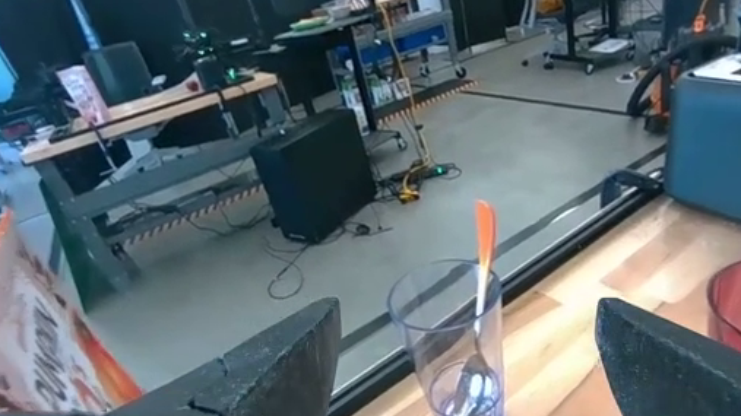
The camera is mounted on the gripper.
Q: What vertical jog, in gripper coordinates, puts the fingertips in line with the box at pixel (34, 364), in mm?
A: Down: 53 mm.
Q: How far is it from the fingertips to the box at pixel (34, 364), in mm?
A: 179 mm.
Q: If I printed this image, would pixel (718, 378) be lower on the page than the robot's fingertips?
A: Yes.
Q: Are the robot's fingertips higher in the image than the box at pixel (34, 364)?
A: Yes.
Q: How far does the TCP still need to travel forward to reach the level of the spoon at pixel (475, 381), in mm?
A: 207 mm.
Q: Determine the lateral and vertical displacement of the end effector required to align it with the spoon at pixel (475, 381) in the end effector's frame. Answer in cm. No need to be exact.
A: Right: 3 cm and down: 17 cm.
